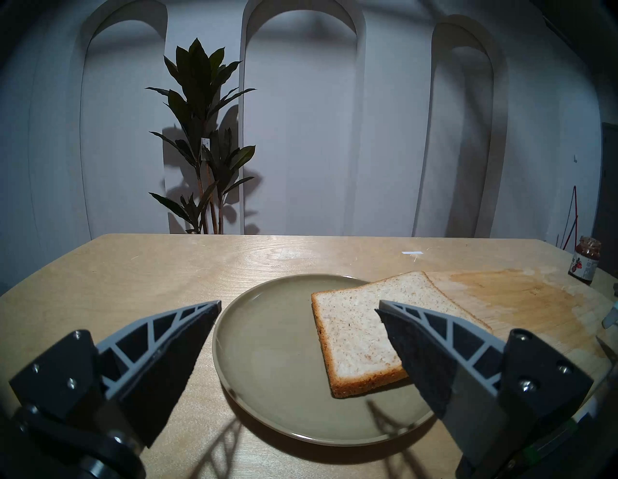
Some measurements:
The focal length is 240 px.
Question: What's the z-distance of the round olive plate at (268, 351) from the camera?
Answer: Depth: 0.19m.

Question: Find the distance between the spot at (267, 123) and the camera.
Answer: Somewhere near 1.62m.

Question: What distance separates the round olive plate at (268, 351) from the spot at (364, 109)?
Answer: Estimated: 1.66m.

